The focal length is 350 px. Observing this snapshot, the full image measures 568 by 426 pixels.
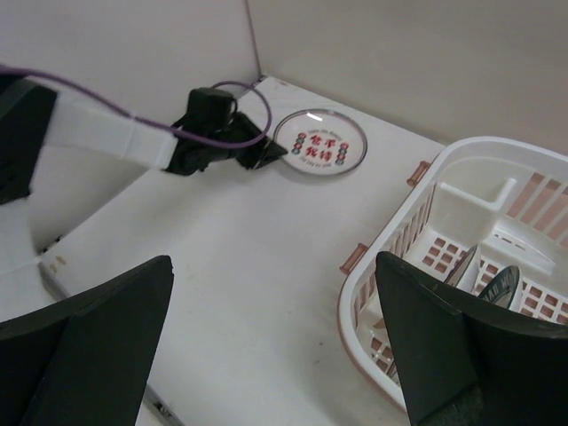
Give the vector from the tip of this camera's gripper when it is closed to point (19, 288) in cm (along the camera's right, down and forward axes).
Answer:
(-29.8, 6.4, 24.6)

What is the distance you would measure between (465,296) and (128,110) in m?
0.778

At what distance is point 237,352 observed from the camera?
0.530 meters

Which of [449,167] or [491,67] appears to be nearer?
[449,167]

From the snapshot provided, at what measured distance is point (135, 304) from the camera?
112mm

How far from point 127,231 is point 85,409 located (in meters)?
0.658

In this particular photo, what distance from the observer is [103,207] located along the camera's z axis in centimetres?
77.0

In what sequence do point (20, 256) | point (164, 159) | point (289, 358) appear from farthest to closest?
1. point (289, 358)
2. point (164, 159)
3. point (20, 256)

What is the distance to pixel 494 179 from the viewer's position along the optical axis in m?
0.539

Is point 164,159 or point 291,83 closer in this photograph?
point 164,159

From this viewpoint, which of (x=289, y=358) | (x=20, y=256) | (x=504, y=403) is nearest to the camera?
(x=504, y=403)

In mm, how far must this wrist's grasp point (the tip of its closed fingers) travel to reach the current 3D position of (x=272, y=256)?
473

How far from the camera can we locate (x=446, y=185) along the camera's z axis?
535 mm

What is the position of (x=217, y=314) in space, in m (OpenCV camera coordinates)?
(-0.110, 0.161, 0.568)

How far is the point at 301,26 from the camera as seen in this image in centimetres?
77.4

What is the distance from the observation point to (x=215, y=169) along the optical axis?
2.493ft

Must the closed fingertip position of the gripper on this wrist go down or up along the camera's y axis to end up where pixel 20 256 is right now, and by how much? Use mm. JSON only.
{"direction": "down", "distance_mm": 26}

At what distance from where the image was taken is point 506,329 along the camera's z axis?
6.7 cm

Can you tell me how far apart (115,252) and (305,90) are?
58.4cm

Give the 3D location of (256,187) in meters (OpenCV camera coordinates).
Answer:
(-0.061, -0.057, 0.715)

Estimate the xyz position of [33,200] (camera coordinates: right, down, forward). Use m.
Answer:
(-0.480, -0.029, 0.659)

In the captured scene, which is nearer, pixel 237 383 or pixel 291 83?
pixel 237 383

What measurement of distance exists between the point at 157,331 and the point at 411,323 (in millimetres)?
90

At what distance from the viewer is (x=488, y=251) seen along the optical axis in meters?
0.557

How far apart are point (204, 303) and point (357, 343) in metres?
0.303

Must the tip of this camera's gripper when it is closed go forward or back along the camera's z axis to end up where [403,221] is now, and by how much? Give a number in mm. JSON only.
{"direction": "forward", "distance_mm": 306}

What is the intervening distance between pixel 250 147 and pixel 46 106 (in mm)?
361
